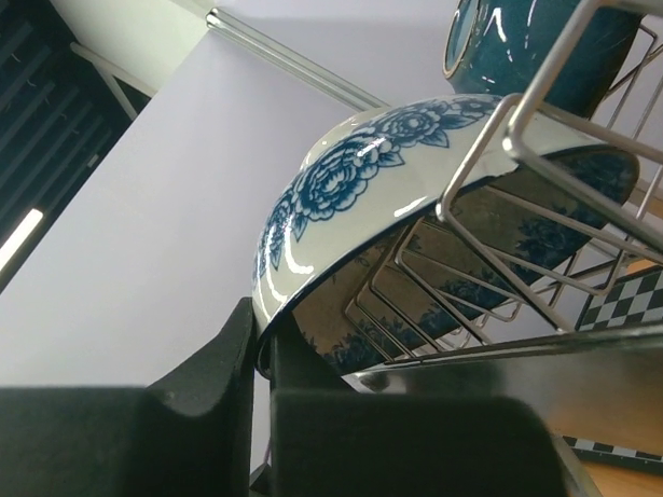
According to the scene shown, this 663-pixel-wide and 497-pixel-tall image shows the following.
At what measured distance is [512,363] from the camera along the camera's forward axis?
0.287ft

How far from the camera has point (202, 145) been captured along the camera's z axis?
884mm

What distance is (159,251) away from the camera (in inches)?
33.22

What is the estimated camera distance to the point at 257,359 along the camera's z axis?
0.092m

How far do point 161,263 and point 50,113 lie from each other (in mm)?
1822

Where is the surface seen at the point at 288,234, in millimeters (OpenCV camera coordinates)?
(-11, -4, 117)

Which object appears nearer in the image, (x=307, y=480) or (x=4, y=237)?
(x=307, y=480)

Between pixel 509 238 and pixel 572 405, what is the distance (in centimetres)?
10.1

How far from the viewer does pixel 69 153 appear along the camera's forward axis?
7.889ft

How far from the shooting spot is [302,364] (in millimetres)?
90

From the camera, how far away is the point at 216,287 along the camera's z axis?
33.27 inches

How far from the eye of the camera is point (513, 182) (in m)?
0.163

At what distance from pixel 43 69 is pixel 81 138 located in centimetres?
47.7

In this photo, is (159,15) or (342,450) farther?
(159,15)

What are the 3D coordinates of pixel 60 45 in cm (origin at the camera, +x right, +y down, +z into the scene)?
(-121.7, -91.4, 196.4)

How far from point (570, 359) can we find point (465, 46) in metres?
0.236

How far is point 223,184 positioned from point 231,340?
2.652ft

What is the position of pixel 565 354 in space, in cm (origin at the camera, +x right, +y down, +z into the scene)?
(3.4, 1.5, 7.1)

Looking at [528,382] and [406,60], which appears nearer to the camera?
[528,382]

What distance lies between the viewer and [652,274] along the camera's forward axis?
2.377ft

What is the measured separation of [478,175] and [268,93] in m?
0.882

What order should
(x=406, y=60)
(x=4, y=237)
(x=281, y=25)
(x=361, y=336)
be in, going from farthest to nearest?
(x=4, y=237), (x=281, y=25), (x=406, y=60), (x=361, y=336)

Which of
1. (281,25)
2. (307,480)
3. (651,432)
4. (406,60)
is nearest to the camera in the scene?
(307,480)
